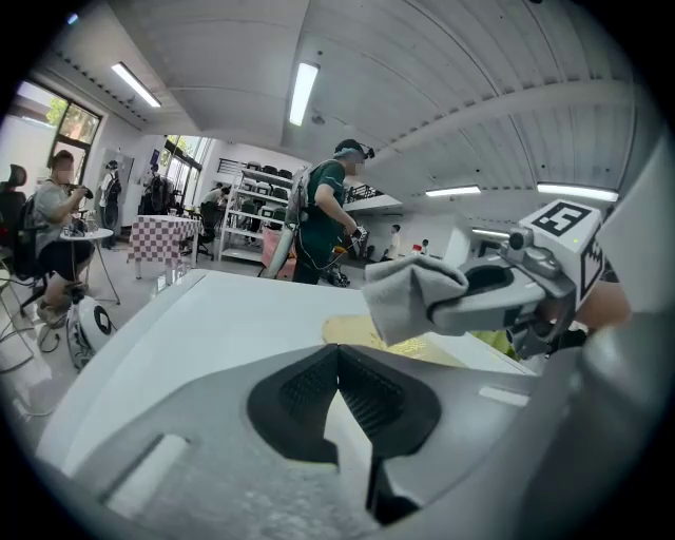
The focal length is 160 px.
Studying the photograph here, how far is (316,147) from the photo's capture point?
3.175 meters

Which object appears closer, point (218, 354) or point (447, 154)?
point (218, 354)

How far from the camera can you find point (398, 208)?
17.785 ft

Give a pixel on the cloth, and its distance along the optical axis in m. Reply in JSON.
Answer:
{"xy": [408, 300], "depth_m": 0.121}

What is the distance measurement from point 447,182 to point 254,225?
4.549 m

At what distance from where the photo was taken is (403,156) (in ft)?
8.859

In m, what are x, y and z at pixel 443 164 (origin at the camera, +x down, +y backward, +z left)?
(-2.009, -2.450, -2.083)

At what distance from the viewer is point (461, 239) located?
4.419 meters

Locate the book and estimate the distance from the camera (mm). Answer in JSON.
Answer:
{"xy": [353, 331], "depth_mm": 244}

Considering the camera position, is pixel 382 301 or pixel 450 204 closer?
pixel 382 301

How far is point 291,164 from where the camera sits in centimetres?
466.3

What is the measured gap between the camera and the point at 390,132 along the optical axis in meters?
2.156

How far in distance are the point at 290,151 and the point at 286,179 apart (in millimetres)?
977

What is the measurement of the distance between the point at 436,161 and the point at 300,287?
3.561m

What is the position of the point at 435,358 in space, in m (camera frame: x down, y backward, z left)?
(0.140, -0.201, -0.150)

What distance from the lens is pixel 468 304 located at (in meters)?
0.107

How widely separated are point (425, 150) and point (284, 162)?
4.307 m

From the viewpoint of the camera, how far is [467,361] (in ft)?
0.915
